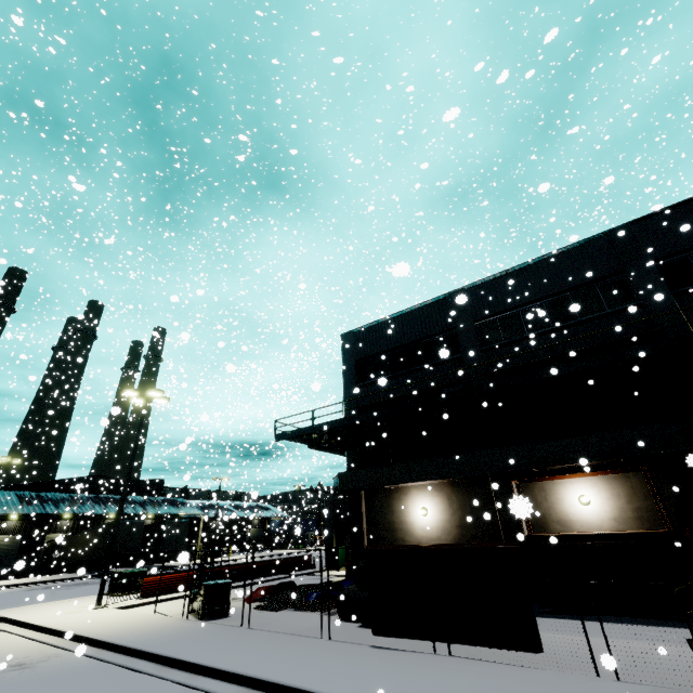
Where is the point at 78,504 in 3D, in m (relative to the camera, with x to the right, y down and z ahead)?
(-31.03, 18.24, 40.12)

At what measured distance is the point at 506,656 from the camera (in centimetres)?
791

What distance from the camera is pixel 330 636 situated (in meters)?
10.1

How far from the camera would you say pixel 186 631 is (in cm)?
1075

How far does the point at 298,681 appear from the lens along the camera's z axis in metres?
6.66

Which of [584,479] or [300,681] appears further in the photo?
[584,479]

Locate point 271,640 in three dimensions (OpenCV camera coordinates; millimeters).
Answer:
(-2053, 8020, 9453)

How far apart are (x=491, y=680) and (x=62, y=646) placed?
12.6 meters

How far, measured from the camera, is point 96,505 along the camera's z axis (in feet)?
136

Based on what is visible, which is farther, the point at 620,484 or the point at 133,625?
the point at 620,484

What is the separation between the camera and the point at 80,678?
825 cm

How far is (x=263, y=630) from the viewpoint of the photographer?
10.4 m

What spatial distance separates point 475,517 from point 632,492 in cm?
612

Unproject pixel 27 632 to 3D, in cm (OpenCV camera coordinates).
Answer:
(-1151, 1034, 1251)

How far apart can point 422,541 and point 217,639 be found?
1030 centimetres

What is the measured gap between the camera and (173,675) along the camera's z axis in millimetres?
7949

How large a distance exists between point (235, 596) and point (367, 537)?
7.26 m

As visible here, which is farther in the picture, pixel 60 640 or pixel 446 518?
pixel 446 518

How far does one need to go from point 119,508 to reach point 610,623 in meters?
20.1

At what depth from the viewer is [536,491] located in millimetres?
14984

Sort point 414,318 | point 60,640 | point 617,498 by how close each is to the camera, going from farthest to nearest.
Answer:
point 414,318 > point 617,498 > point 60,640

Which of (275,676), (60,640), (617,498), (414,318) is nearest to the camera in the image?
(275,676)

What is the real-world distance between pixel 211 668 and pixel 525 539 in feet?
36.3
